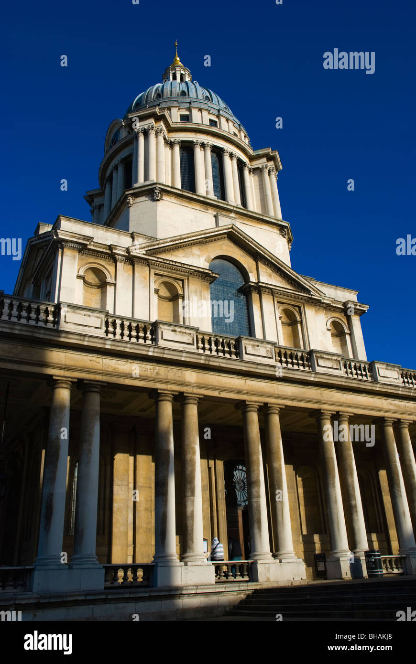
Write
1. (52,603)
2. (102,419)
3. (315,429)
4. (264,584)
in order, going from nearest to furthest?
(52,603), (264,584), (102,419), (315,429)

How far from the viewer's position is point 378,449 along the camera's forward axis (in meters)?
28.5

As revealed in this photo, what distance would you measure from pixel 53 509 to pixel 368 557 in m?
11.6

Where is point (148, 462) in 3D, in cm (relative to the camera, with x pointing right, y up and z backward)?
(-229, -504, -2223)

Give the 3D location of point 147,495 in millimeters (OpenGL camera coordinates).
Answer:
(-2261, -6152, -21641)

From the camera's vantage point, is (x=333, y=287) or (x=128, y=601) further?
(x=333, y=287)

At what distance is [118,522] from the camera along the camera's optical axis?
813 inches

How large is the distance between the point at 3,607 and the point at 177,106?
33627mm

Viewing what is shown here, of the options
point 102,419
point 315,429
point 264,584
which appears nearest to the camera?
point 264,584

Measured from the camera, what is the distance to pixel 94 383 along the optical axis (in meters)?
18.1

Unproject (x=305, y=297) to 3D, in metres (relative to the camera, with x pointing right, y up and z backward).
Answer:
(4.97, 1.74, -29.22)

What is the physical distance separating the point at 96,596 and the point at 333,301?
20.0m

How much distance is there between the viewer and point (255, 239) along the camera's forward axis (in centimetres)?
3219

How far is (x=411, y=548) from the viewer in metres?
22.0

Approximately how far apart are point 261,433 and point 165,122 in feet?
65.3

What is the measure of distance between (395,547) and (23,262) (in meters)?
23.0

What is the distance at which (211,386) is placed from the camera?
66.3ft

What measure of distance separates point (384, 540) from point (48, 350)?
18.7m

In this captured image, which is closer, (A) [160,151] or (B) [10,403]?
(B) [10,403]

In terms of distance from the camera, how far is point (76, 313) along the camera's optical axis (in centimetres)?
1866

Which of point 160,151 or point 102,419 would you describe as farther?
point 160,151

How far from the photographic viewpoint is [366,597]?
13.8 meters

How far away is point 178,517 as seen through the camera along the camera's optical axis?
2255 cm
